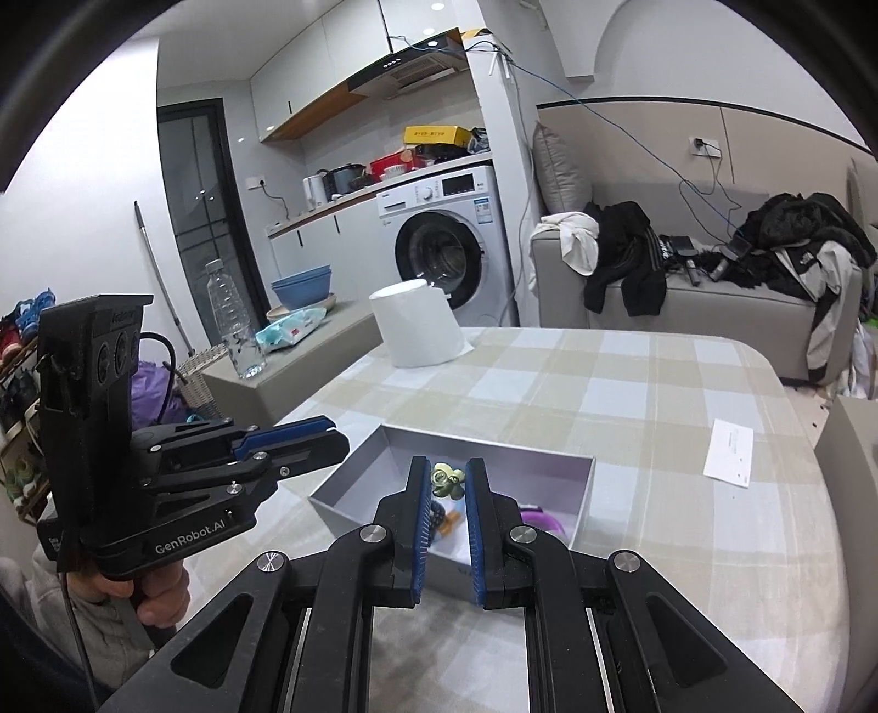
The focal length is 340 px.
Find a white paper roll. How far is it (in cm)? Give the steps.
Position in the image: (418, 328)
Endpoints: (382, 337), (451, 310)
Size in the image = √((451 - 382)² + (337 - 310)²) = 74 px
Physical size ≈ 11.6 cm
Distance = focal length × physical size / size in the image = 340 × 11.6 / 74 = 53.3 cm
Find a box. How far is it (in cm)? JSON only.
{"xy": [416, 135], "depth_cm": 130.4}
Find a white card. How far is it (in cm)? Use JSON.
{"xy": [730, 454], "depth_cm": 23.1}
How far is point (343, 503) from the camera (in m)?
0.252
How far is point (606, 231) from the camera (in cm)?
106.4
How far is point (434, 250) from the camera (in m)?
1.513
